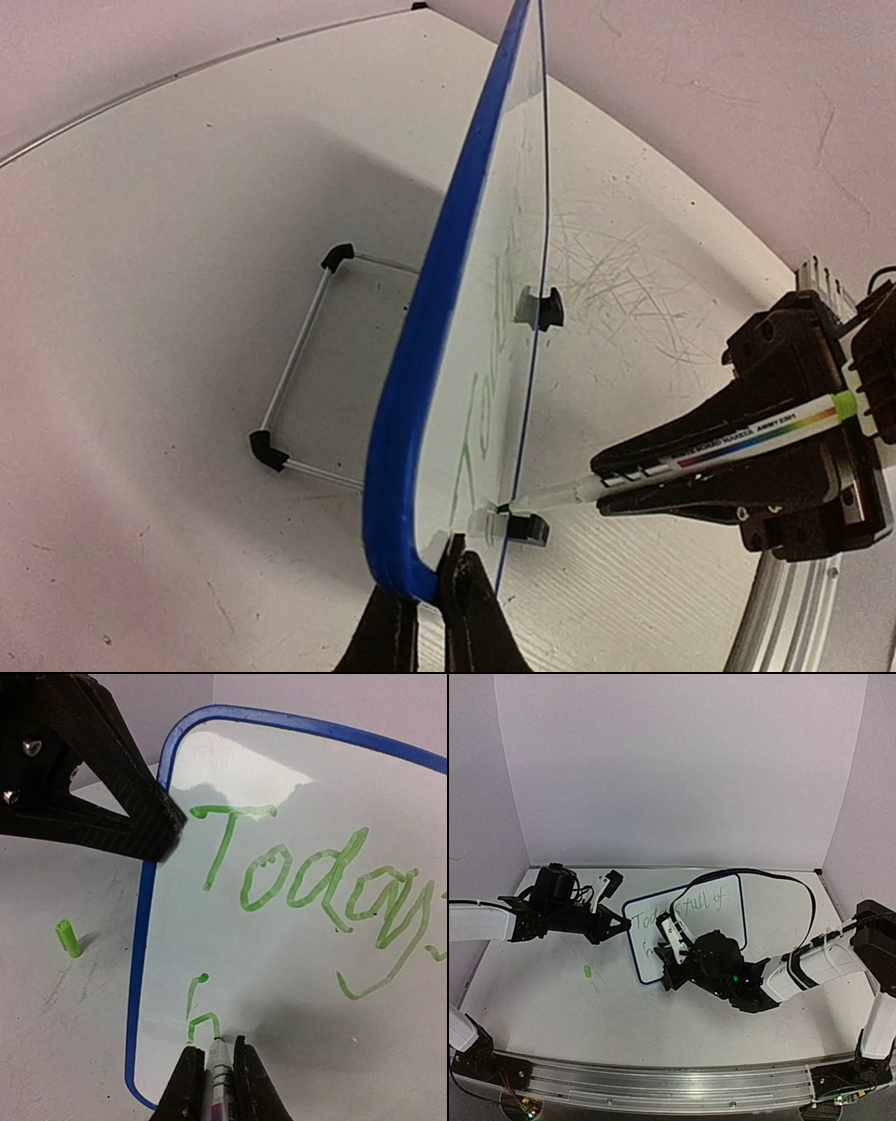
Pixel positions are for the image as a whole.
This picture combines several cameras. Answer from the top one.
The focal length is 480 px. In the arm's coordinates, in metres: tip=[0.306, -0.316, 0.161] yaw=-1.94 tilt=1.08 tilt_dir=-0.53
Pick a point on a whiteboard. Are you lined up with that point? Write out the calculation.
Whiteboard: at (421, 350)
Where the gripper would land if lowered vertically: (350, 596)
Offset right in the picture: about -0.017 m, ignoring height (the point only appears right of the landing spot because of the viewpoint)
Offset up in the picture: about 0.022 m
Picture right, in the arm's axes = (cos(yaw), sin(yaw)) = (cos(-1.94), sin(-1.94)) = (-0.361, -0.933)
Picture up, in the arm's axes = (-sin(yaw), cos(yaw)) = (0.933, -0.361)
Move = offset right * picture right + offset up * picture up = -0.017 * (-0.361, -0.933) + 0.022 * (0.933, -0.361) = (0.027, 0.008) m
Target = tip + move = (0.306, -0.316) + (0.027, 0.008) = (0.333, -0.308) m
Distance to move = sqrt(0.027^2 + 0.008^2) = 0.028 m
Lined up (within 0.02 m)? 0.028 >= 0.02, so no
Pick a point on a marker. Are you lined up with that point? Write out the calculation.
Marker: at (700, 456)
Where the gripper would land if lowered vertically: (350, 596)
Offset right in the picture: about 0.089 m
Offset up in the picture: about 0.032 m
Picture right, in the arm's axes = (cos(yaw), sin(yaw)) = (cos(-1.94), sin(-1.94)) = (-0.361, -0.933)
Picture up, in the arm's axes = (-sin(yaw), cos(yaw)) = (0.933, -0.361)
Move = offset right * picture right + offset up * picture up = 0.089 * (-0.361, -0.933) + 0.032 * (0.933, -0.361) = (-0.002, -0.095) m
Target = tip + move = (0.306, -0.316) + (-0.002, -0.095) = (0.304, -0.411) m
Distance to move = sqrt((-0.002)^2 + (-0.095)^2) = 0.095 m
Lined up (within 0.02 m)? 0.095 >= 0.02, so no
